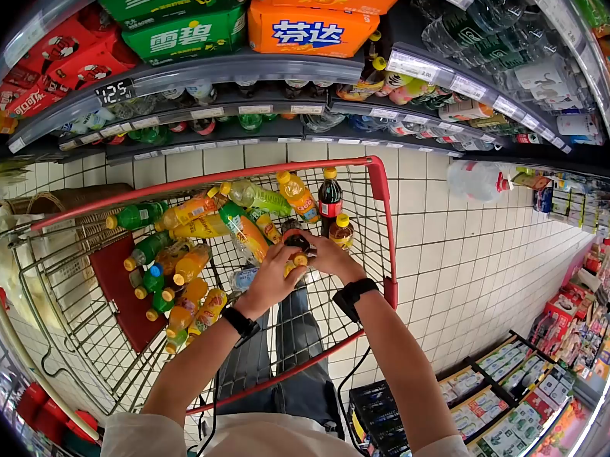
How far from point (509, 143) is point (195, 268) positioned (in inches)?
55.96

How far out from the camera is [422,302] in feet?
4.967

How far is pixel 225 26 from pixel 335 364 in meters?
1.954

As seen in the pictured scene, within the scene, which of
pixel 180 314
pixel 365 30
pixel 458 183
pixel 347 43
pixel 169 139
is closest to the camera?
pixel 365 30

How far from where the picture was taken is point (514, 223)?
5.300ft

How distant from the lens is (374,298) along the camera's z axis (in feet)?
1.215

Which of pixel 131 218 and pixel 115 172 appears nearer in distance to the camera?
pixel 131 218

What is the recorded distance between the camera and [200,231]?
0.615 m

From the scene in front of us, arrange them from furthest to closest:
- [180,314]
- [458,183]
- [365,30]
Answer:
[458,183]
[180,314]
[365,30]

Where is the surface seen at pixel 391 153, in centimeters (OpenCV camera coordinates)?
(46.0, -40.3, 117.6)

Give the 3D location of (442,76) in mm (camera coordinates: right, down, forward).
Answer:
(235, -266, 298)

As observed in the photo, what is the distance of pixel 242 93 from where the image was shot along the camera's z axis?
543 millimetres

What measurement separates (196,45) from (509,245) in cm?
257.7

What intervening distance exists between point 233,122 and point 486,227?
6.279 feet

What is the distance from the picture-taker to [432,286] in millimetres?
1490

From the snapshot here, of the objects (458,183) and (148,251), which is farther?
(458,183)

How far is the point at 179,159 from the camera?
1.055 m

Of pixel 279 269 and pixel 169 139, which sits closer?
pixel 279 269

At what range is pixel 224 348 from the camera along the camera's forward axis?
1.146 feet

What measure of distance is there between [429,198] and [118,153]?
5.725ft

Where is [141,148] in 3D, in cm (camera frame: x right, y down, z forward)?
(-80.0, -38.2, 90.7)

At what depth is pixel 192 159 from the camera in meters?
1.054

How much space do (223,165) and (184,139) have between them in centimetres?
23.6
